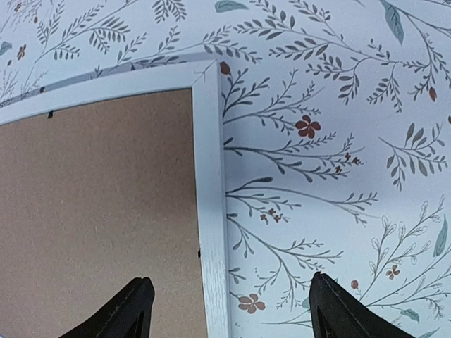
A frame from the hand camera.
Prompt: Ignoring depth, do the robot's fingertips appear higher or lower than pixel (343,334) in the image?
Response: higher

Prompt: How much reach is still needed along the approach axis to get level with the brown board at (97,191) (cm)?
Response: 6.6 cm

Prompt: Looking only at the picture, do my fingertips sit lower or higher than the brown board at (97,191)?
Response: lower

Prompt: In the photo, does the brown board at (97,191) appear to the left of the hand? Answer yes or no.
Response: yes

